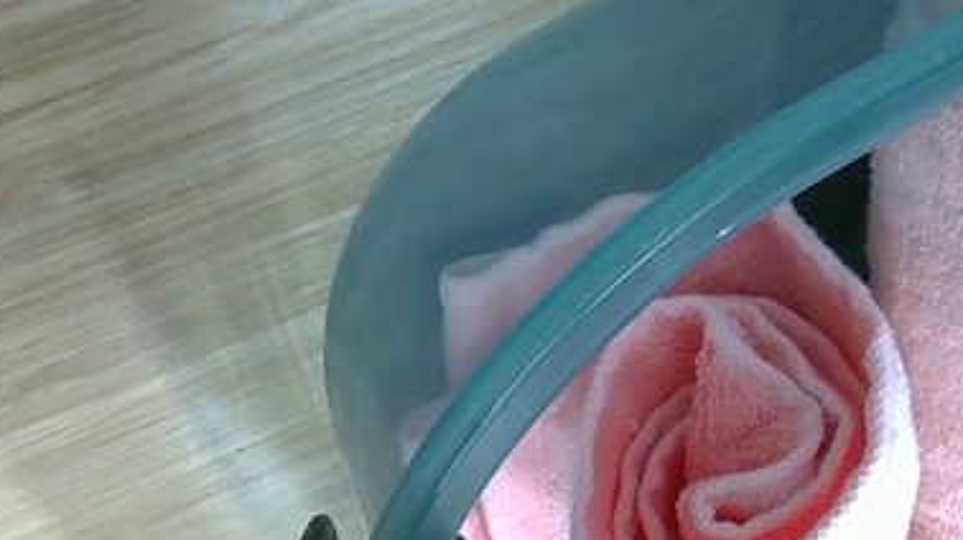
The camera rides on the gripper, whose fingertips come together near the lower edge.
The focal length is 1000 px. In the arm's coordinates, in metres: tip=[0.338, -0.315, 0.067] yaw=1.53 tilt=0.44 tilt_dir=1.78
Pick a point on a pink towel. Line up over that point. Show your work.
Pink towel: pixel (701, 510)
Going straight down, the gripper lands at: (270, 325)
Error right in the picture ~ 0.054 m
Error up in the picture ~ -0.012 m
Picture right, in the arm's axes = (cos(yaw), sin(yaw)) = (cos(1.53), sin(1.53)) = (0.041, 0.999)
Picture up, in the arm's axes = (-sin(yaw), cos(yaw)) = (-0.999, 0.041)
Move = error right * picture right + error up * picture up = 0.054 * (0.041, 0.999) + (-0.012) * (-0.999, 0.041) = (0.014, 0.053) m
Target = tip + move = (0.338, -0.315) + (0.014, 0.053) = (0.352, -0.262) m
Distance to move = sqrt(0.014**2 + 0.053**2) = 0.055 m
Lined up already (within 0.02 m)? 0.055 >= 0.02, so no
